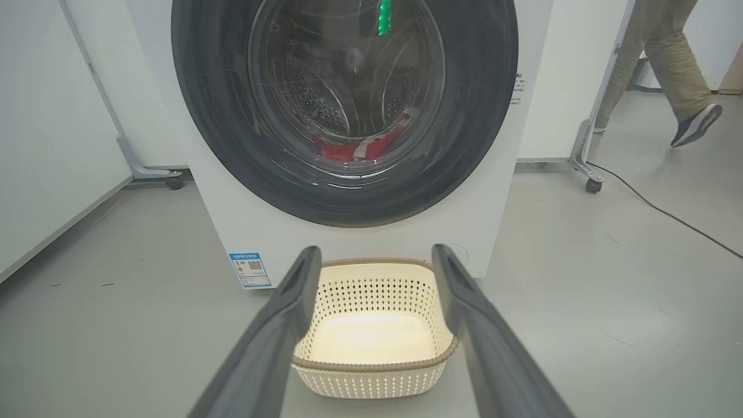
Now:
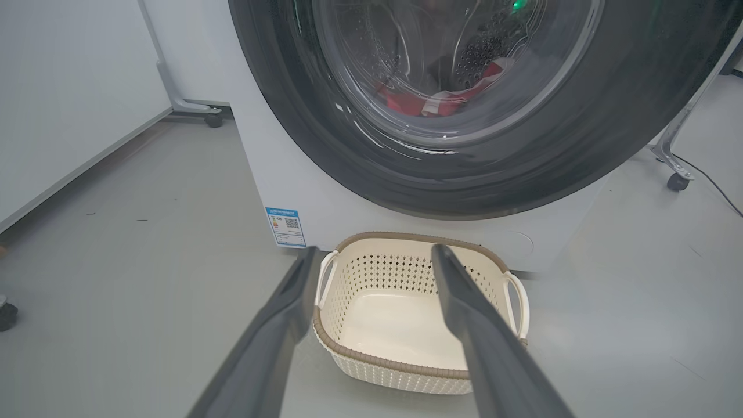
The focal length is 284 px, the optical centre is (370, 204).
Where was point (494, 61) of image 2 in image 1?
[404, 111]
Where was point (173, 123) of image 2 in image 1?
[135, 190]
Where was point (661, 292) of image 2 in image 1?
[588, 279]
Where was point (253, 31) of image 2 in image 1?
[207, 106]
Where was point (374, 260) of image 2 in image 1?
[332, 287]
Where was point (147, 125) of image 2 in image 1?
[108, 193]
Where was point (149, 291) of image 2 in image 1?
[119, 352]
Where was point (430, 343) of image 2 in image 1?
[392, 354]
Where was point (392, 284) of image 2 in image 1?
[353, 307]
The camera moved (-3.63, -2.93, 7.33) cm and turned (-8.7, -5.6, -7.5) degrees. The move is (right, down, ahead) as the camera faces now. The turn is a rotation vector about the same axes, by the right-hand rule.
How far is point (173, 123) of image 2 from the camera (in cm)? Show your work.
Match in image 1: (135, 190)
Lens distortion: small
Without the rotation = (135, 190) rotated by (8.7, 5.6, 7.5) degrees = (179, 121)
Disparity in x = 179 - 173 = 6 px, too small to triangulate
Estimated depth: about 107.3 cm
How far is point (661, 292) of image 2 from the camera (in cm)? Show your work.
Match in image 1: (588, 279)
Lens distortion: too large to triangulate
Estimated depth: about 52.5 cm
